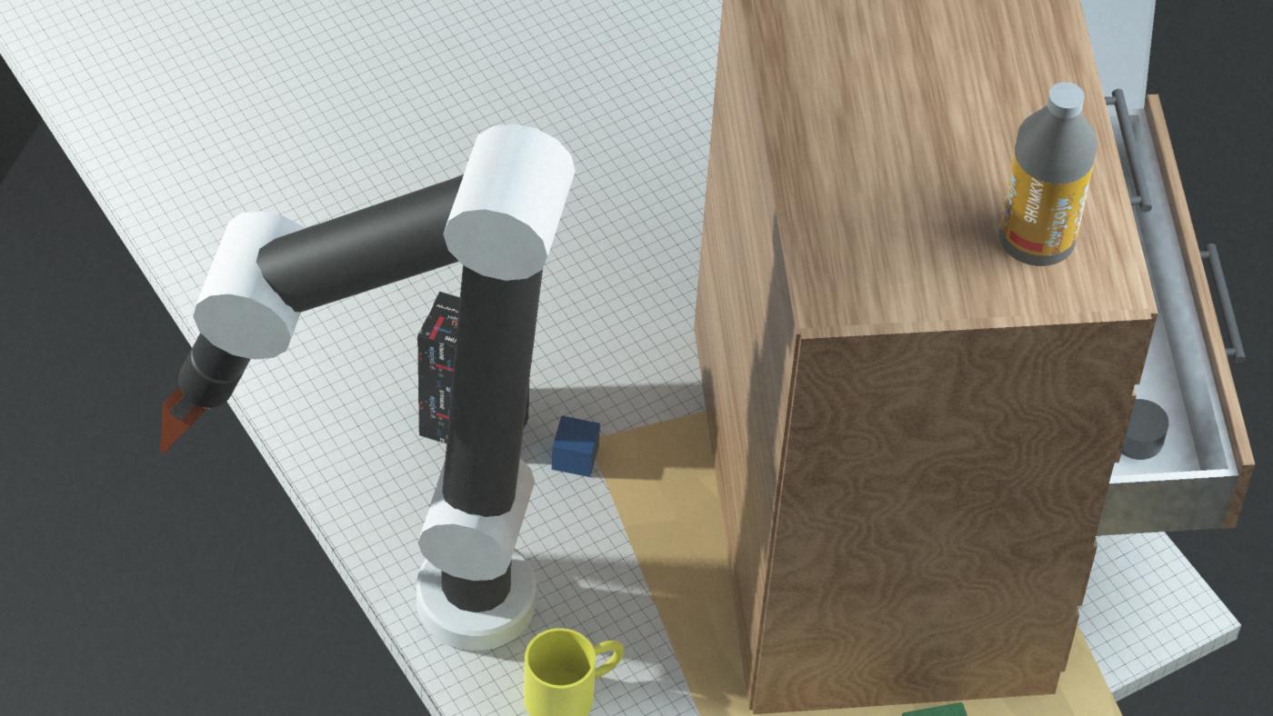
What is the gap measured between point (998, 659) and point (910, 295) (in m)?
0.564

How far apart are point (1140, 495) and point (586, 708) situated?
60.3cm

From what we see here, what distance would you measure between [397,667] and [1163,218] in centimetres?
149.7

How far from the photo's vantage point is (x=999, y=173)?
3.120m

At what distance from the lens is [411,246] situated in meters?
3.057

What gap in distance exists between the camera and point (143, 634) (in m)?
4.583

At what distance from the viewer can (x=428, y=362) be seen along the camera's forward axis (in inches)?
140.60

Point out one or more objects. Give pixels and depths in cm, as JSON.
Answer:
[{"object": "cylinder", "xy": [1146, 431], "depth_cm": 336.3}, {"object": "bottle", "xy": [1048, 180], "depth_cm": 296.3}]

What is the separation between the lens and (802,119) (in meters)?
3.149

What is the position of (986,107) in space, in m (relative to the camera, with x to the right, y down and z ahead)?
(0.321, -0.230, 3.167)

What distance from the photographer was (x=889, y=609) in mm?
3354

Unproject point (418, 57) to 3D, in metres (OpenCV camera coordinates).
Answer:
(-0.253, -0.350, 4.011)

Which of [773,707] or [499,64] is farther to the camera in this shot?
[499,64]

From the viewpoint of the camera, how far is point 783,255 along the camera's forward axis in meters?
3.050

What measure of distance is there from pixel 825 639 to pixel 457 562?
1.215ft

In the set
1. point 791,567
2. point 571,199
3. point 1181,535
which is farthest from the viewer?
point 1181,535

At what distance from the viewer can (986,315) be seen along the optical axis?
3018mm

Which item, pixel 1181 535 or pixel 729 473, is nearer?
pixel 729 473
